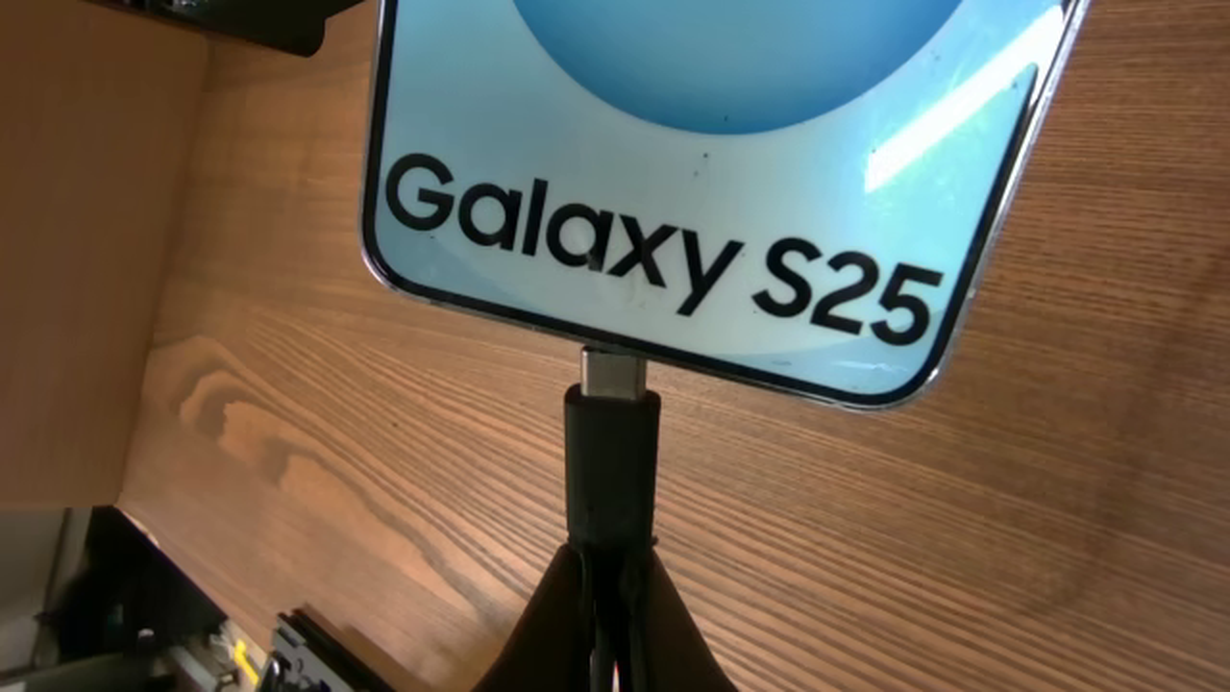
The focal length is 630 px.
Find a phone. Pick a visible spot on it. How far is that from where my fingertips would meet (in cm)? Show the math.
Where the fingertips would meet: at (607, 573), depth ≈ 9.5 cm
Phone: at (688, 181), depth ≈ 6.7 cm
Forward = object depth − fingertip depth = 6.7 − 9.5 = -2.8 cm
Right of the fingertips ≈ 0.9 cm
Down from the fingertips ≈ -5.2 cm
Straight-line distance = √(forward² + right² + down²) = √((-2.8)² + 0.9² + (-5.2)²) = 6.0 cm
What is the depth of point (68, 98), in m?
0.646
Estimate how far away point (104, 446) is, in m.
0.727
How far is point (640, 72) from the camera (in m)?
0.066
